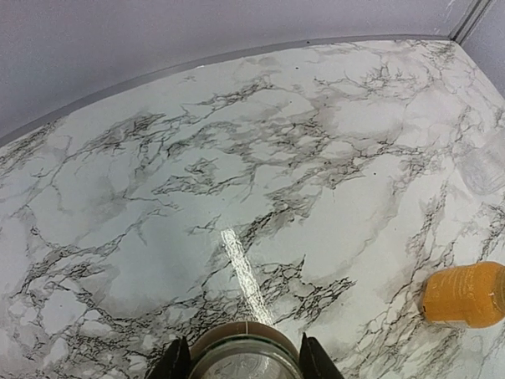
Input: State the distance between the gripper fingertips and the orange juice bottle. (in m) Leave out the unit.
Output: 0.211
